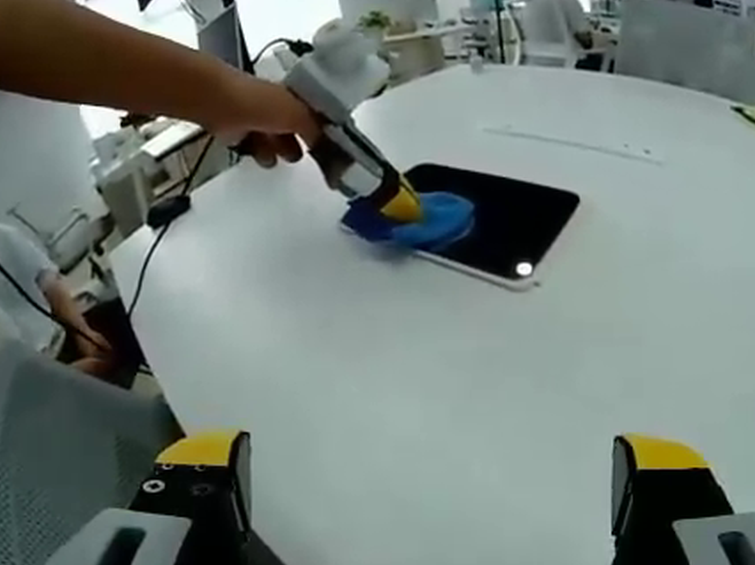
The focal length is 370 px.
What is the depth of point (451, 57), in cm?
451.4
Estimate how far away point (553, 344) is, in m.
0.241
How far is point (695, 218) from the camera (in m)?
0.310
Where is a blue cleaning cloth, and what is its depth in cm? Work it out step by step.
Position in the image: (449, 213)
Endpoints: (352, 230), (472, 217)
Apparent size = √((472 − 352)² + (230 − 217)²) = 121 px
Real size ≈ 11.4 cm
Distance from the camera = focal length × real size ÷ apparent size = 370 × 11.4 ÷ 121 = 34.9 cm
